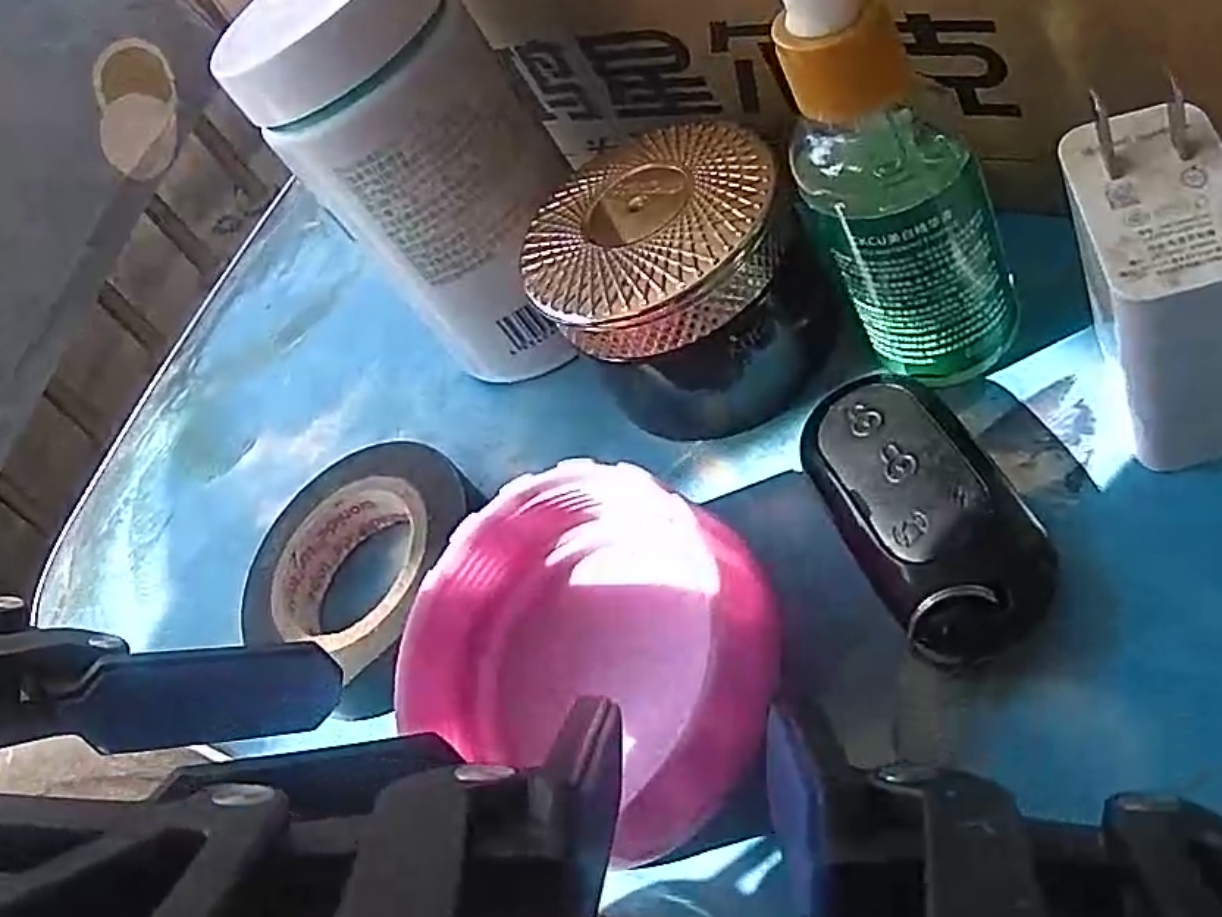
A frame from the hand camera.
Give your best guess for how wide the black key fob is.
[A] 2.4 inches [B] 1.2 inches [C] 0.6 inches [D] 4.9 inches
[B]
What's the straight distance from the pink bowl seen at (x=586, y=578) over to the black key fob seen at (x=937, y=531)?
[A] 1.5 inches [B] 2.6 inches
[B]
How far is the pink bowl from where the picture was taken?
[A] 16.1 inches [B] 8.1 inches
[B]
